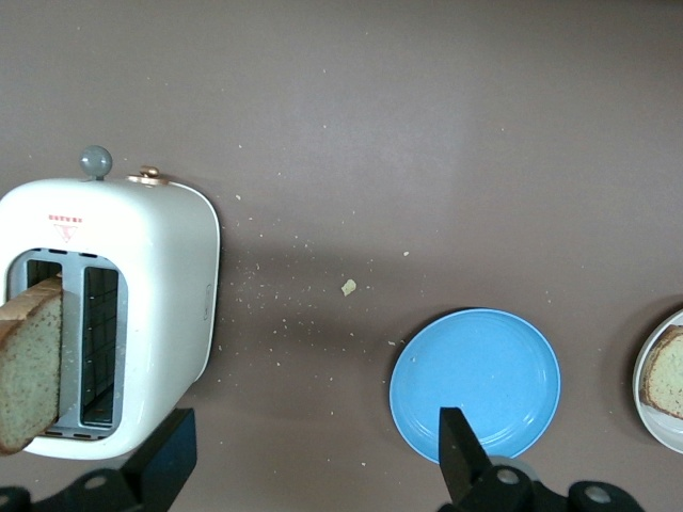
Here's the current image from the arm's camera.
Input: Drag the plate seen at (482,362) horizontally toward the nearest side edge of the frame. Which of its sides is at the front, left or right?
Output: right
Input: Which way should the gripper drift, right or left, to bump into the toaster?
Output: left
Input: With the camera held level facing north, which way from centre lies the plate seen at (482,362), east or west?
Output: east
